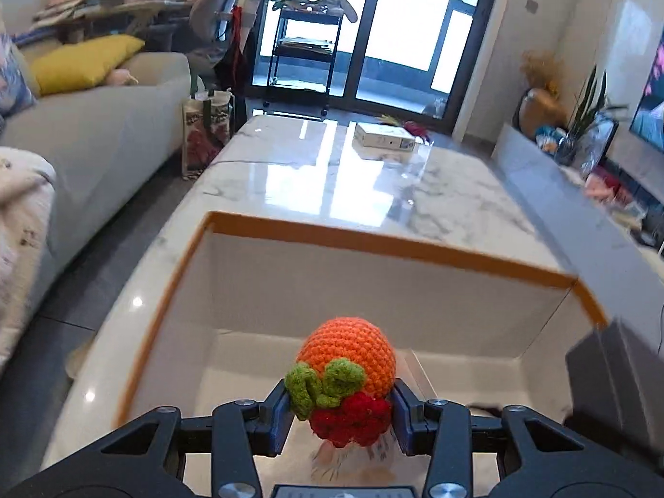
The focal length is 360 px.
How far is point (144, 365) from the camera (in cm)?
13.1
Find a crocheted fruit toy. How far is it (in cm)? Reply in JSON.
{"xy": [340, 381], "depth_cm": 12.2}
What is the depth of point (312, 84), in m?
2.219
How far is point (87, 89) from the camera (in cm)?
80.1
